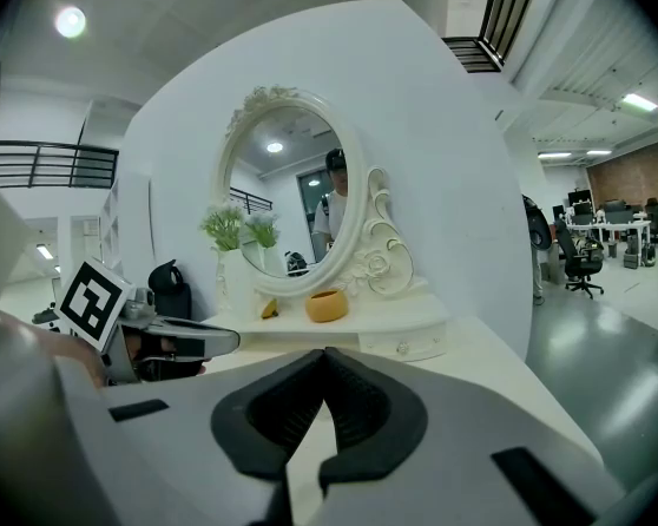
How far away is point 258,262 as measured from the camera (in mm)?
588

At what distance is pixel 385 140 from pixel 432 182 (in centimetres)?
16.8

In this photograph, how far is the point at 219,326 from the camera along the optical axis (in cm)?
47.8

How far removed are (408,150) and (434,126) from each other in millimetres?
108

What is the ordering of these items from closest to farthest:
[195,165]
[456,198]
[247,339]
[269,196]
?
[456,198] → [247,339] → [269,196] → [195,165]

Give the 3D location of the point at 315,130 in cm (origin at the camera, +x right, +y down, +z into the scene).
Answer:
(-4.1, -39.8, 45.8)

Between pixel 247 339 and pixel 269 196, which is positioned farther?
pixel 269 196

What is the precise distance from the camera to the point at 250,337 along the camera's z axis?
0.513m

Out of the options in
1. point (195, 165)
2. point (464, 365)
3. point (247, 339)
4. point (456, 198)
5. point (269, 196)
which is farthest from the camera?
point (195, 165)

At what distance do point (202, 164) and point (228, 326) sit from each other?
0.748 metres

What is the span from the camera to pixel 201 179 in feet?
2.232

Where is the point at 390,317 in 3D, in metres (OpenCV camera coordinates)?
(0.123, 0.110, 0.336)

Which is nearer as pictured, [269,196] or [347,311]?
[347,311]

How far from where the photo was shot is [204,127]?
651 mm

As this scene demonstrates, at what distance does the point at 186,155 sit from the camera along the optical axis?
71.3cm

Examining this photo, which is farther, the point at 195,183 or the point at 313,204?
the point at 195,183

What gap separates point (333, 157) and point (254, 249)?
0.399 metres

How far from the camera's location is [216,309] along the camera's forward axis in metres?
0.730

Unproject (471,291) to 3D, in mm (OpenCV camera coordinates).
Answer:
(366, 76, 385)

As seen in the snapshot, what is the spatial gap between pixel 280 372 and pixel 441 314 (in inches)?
12.46

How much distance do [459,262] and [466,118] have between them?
0.404 m

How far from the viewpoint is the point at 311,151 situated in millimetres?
481

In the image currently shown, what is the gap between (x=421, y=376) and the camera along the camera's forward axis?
7.1 centimetres
